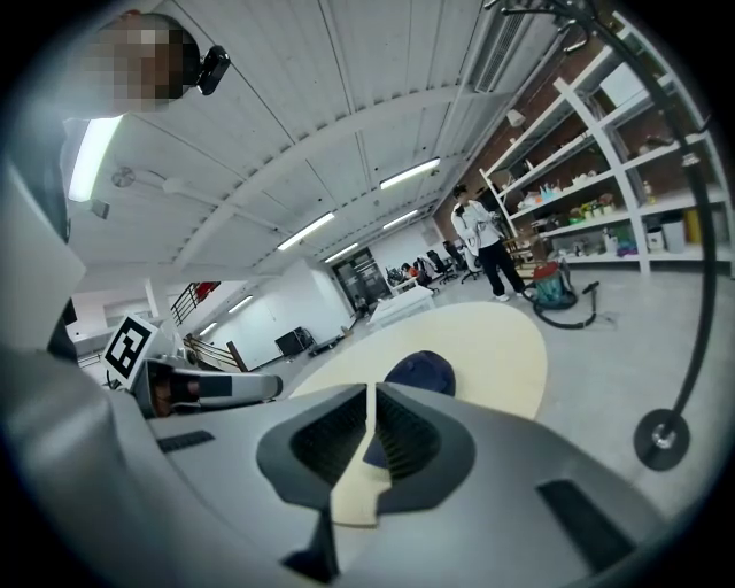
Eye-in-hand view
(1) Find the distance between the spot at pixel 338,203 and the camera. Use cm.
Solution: roughly 339 cm
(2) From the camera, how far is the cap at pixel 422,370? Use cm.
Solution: roughly 32 cm
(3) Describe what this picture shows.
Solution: A fisheye view from a gripper looks over a pale table with a dark blue item on it, in a large white-ceilinged workspace with shelves, a vacuum cleaner and people.
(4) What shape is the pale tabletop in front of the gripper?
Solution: The pale tabletop looks rounded, like an oval.
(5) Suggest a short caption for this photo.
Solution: Gripper's view of a workshop
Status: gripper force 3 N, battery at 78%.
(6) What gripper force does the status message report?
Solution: 3 N
